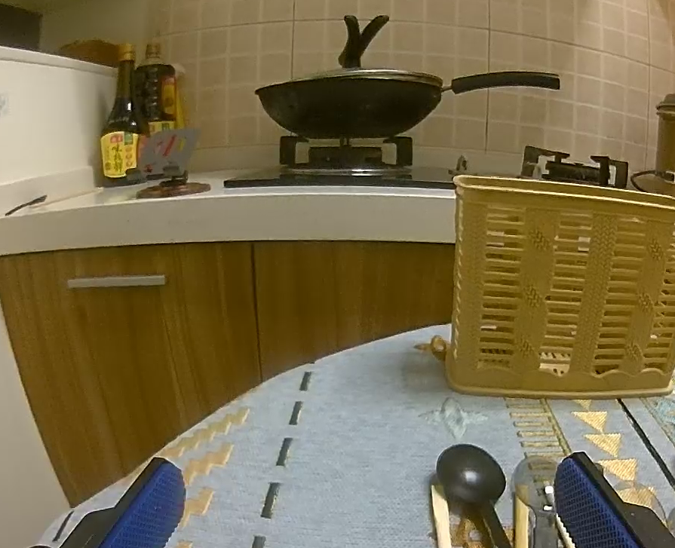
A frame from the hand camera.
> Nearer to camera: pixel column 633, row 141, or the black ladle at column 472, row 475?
black ladle at column 472, row 475
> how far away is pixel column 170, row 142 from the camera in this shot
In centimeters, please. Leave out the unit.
52
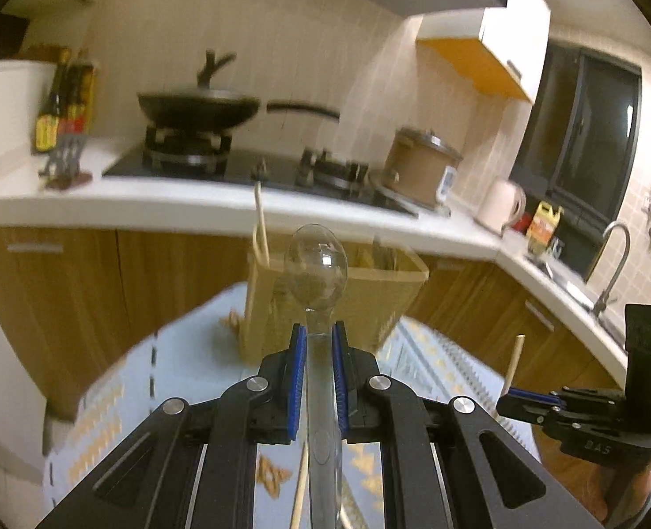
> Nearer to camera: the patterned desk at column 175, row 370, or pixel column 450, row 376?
patterned desk at column 175, row 370
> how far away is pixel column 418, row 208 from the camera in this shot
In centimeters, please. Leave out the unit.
83
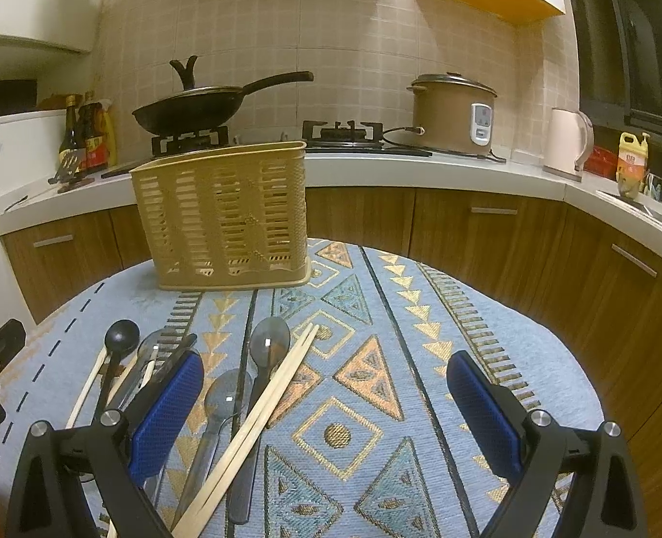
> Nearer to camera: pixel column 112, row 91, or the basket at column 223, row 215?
basket at column 223, row 215
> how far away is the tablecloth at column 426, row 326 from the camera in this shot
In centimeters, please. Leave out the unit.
26
